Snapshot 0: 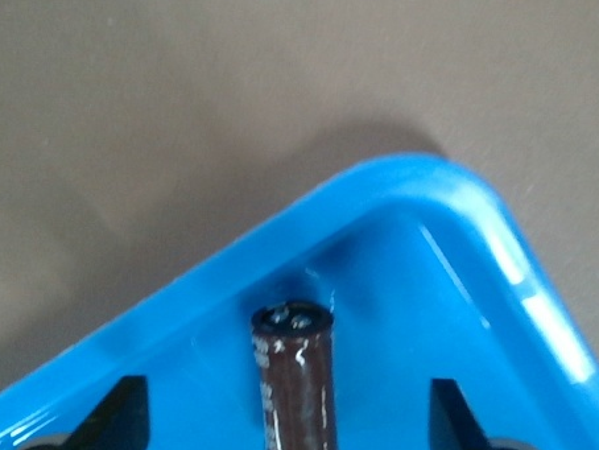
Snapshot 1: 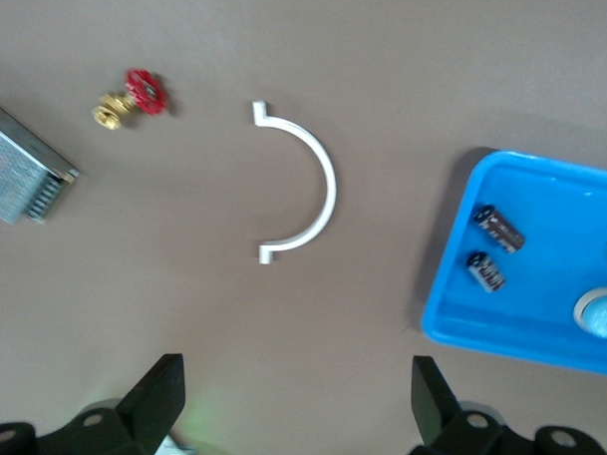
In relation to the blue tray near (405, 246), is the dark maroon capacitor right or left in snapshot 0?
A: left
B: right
A: left
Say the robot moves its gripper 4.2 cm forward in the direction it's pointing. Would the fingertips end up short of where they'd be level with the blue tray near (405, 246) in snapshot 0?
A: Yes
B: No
B: No
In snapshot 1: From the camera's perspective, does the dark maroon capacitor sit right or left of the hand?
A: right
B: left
A: right
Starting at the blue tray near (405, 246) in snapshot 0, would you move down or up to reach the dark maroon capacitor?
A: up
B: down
B: down
